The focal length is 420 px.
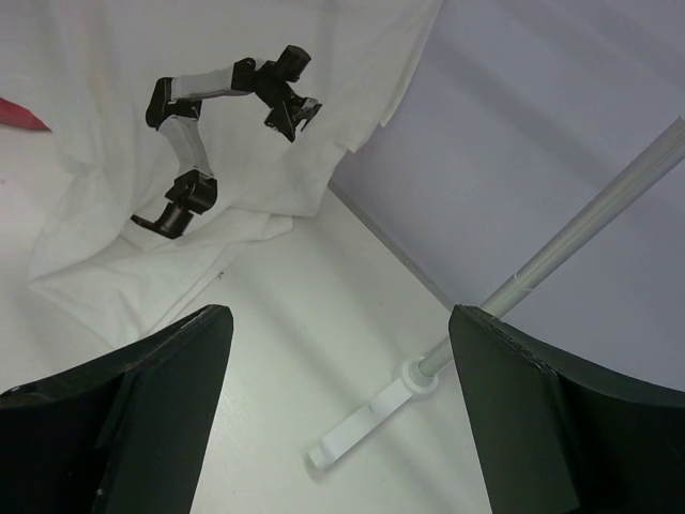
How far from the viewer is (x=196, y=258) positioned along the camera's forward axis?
578 mm

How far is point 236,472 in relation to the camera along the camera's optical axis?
0.450 meters

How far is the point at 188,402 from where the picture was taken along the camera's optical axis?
0.111m

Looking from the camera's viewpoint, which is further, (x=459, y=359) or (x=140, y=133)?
(x=140, y=133)

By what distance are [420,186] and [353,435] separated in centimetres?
37.5

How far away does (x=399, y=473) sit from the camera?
0.510 meters

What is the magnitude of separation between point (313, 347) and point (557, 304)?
0.348m

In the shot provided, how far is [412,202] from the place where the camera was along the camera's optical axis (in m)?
0.683

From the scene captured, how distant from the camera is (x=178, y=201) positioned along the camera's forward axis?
1.805 feet

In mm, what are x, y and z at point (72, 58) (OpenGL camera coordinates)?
(-230, 170, -360)

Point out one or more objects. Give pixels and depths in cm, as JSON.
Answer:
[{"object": "t-shirt", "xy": [119, 129], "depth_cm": 43.5}]

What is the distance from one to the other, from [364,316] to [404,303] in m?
0.077

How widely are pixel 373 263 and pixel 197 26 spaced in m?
0.412

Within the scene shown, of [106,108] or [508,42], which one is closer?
[106,108]

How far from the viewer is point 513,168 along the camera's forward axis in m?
0.548

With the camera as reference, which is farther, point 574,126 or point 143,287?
point 143,287

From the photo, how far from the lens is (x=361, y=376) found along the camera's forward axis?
56.6 cm

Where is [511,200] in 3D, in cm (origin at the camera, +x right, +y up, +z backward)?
(23.3, 7.4, -57.0)
